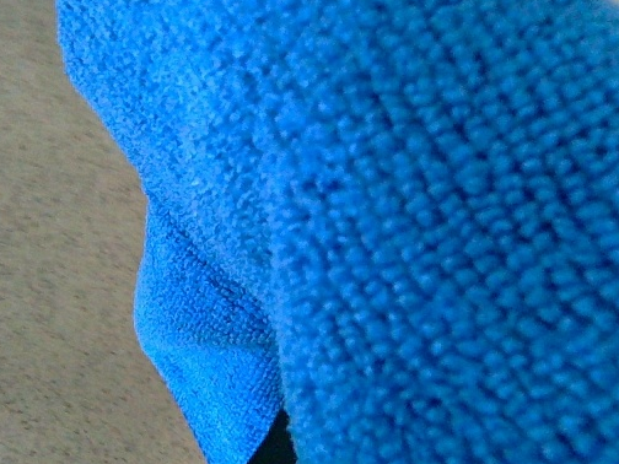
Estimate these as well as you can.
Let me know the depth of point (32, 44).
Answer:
37.2 centimetres
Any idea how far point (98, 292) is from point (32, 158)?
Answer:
11.3 centimetres
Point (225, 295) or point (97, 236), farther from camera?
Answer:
Point (97, 236)
